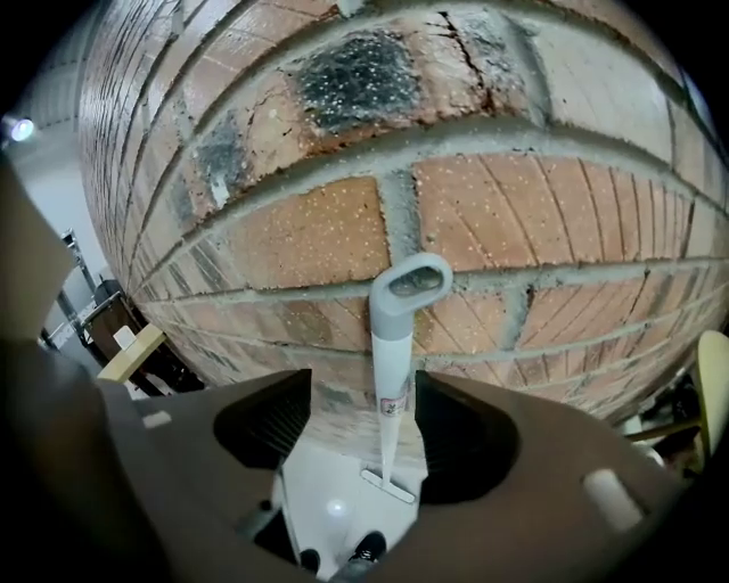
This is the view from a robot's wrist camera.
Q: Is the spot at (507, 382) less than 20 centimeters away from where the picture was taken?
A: Yes
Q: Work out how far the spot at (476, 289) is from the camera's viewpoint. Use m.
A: 0.074 meters
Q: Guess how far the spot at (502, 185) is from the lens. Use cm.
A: 4.8 centimeters
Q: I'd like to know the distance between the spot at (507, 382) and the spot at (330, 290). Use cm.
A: 15.6 centimeters
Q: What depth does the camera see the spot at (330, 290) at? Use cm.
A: 9.7 centimeters
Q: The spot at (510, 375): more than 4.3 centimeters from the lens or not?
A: Yes
